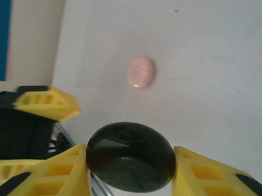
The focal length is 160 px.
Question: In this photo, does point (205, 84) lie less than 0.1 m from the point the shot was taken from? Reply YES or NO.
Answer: NO

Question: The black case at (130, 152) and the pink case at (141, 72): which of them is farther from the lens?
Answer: pink case

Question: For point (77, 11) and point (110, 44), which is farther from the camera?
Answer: point (77, 11)

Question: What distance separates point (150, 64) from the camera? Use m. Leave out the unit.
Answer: 0.242

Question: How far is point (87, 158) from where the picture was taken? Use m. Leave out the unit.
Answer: 0.080

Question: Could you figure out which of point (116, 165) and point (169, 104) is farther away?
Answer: point (169, 104)

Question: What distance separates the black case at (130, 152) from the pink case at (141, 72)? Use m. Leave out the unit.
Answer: 0.186

